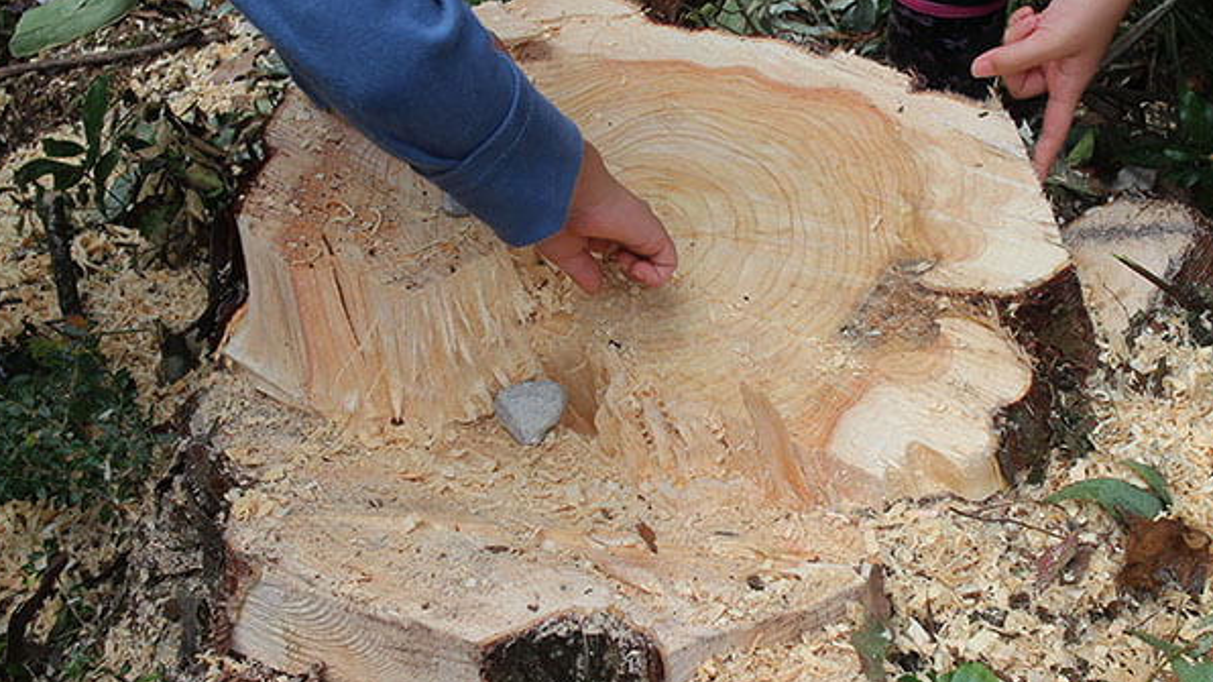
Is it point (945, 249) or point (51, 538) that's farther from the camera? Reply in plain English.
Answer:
It's point (51, 538).
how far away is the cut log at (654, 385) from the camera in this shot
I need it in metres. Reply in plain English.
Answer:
About 1.083 m.
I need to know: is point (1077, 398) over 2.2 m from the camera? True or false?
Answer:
False.
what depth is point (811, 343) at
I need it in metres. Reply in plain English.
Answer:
1.088 m from the camera.
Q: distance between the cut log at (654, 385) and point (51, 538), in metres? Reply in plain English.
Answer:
Somewhere around 0.467 m.
